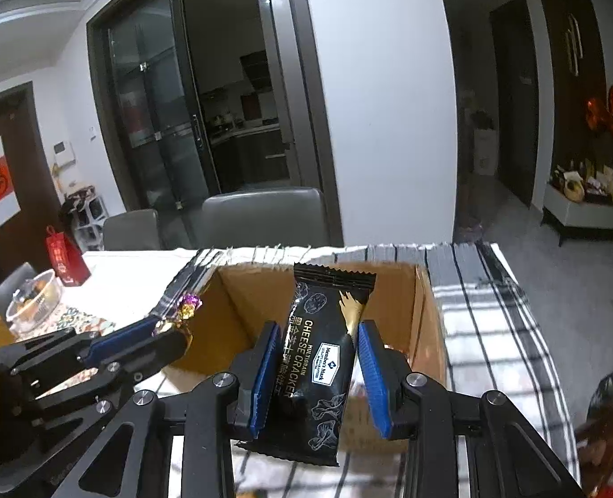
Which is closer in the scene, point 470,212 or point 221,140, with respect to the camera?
point 470,212

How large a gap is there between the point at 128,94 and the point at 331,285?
81.32 inches

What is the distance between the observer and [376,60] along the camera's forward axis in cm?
96.3

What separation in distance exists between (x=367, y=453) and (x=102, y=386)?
26.8 centimetres

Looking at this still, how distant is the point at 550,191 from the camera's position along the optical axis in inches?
60.04

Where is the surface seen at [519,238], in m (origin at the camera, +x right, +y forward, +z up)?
(1.628, 1.655, 0.085)

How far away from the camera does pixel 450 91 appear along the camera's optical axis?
37.50 inches

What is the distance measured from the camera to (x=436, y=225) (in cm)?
132.6

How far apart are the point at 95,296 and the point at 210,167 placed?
44.48 inches

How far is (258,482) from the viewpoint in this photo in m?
0.219

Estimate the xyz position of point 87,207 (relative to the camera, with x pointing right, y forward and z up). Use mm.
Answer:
(-1715, 1632, 331)

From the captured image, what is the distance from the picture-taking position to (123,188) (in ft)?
5.624

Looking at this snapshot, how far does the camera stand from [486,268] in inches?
17.54

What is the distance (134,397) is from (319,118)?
129.8cm

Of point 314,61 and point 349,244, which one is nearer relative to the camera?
point 314,61

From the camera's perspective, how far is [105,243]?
879 mm

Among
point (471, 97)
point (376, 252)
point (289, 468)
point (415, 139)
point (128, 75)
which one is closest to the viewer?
point (289, 468)

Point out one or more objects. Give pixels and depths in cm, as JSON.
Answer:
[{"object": "black cheese cracker packet", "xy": [324, 361], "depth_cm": 11.1}]
